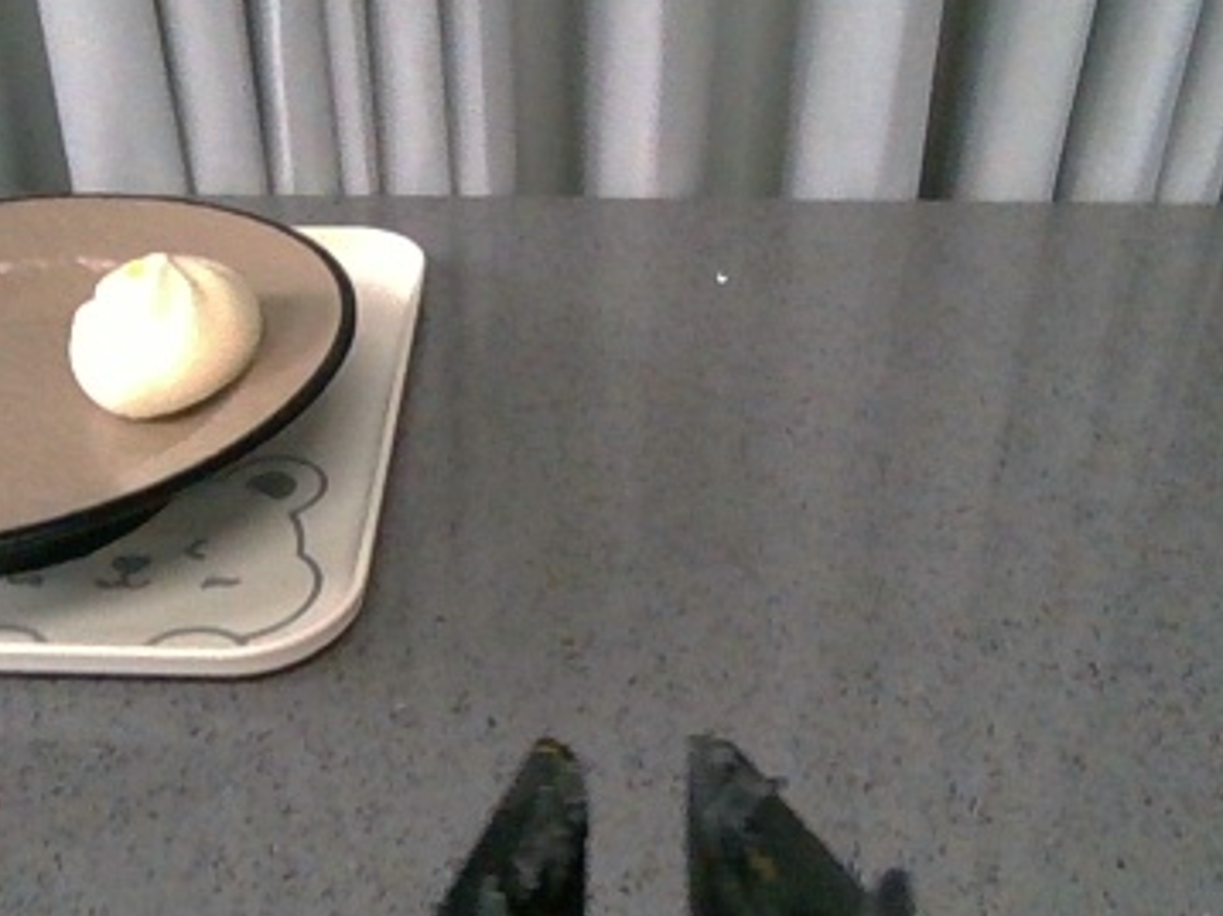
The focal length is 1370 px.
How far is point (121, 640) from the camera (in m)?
0.372
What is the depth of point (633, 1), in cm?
60.3
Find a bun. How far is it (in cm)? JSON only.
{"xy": [169, 336], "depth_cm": 40.7}
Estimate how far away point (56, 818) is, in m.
0.321
